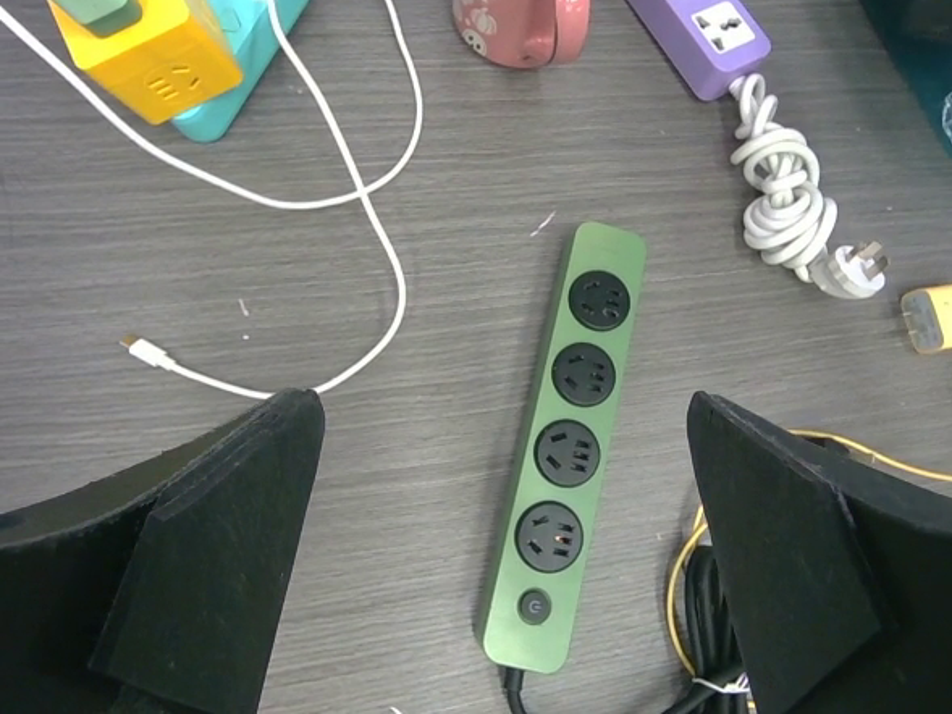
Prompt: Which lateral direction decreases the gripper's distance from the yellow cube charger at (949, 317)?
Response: Right

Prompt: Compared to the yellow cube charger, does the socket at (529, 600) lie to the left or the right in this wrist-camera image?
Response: Left

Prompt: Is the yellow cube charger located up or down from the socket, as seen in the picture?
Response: Up

